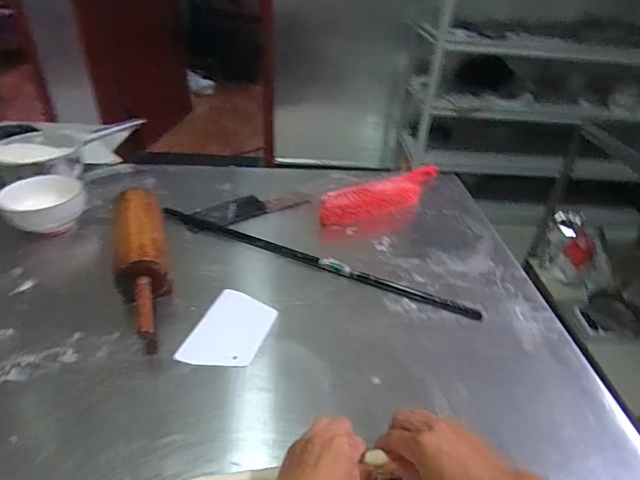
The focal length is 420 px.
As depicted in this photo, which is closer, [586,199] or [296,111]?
[586,199]

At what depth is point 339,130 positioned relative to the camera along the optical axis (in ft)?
9.372

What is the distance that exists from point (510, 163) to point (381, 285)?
73.60 inches

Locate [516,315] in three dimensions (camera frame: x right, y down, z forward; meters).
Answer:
(0.329, 0.126, 0.697)

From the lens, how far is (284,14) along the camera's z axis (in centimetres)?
243.4

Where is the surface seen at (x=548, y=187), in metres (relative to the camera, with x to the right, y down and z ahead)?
(1.046, -0.238, 1.904)

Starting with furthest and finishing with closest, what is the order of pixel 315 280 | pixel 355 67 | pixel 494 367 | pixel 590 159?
pixel 355 67 → pixel 590 159 → pixel 315 280 → pixel 494 367

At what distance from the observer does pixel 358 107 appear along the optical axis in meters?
2.771

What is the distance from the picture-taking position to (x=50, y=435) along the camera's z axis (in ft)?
1.659

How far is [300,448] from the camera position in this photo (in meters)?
0.433

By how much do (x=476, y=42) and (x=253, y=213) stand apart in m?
1.766

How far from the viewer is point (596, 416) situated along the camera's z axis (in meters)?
0.539

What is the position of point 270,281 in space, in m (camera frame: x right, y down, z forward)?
(-0.084, 0.072, 0.734)

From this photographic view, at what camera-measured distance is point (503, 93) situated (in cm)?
251.2

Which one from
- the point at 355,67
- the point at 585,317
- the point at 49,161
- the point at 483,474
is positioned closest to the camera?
the point at 483,474

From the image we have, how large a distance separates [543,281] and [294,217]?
139.5cm

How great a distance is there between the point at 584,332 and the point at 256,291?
140.4cm

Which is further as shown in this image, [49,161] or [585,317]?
[585,317]

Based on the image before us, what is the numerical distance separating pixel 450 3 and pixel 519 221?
42.39 inches

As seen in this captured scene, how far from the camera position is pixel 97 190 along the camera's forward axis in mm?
1021

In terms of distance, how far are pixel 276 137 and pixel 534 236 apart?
67.69 inches

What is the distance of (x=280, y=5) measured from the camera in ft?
7.923

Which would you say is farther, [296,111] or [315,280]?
[296,111]
